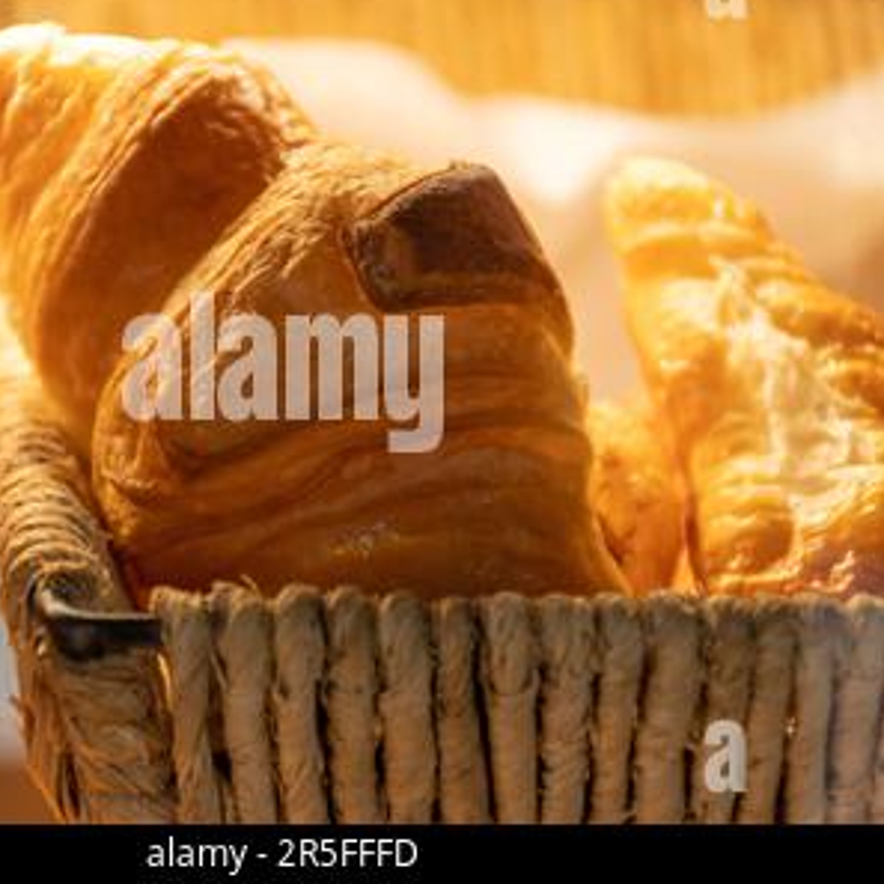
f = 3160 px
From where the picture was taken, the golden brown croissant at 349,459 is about 546 mm away.
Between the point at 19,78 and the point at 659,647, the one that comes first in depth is the point at 659,647.
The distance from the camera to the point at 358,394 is 546 mm.
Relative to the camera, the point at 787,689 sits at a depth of 514 mm.
